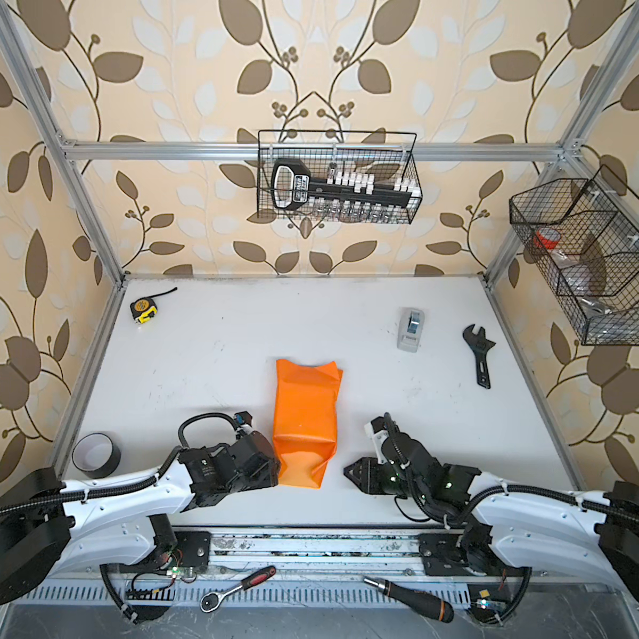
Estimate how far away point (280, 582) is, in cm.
72.8
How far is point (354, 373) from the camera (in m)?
1.008
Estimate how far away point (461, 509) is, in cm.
60.4
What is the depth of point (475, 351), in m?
1.044
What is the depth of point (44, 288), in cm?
90.5
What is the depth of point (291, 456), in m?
0.873
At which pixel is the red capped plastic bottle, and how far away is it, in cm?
(548, 237), 89.0 cm
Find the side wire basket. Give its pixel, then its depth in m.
(594, 244), 0.816 m
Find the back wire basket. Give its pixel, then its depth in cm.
(303, 176), 83.3 cm
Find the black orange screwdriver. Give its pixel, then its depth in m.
(431, 607), 0.681 m
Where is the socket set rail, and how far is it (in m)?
(293, 188), 0.862 m
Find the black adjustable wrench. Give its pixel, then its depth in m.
(478, 341), 1.058 m
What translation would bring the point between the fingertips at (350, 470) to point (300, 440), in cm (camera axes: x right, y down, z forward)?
-10.7, -6.6, 0.1
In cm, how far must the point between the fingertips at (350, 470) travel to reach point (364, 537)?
12.6
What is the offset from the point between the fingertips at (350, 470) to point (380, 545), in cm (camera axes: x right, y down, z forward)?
4.5, 11.2, -8.3
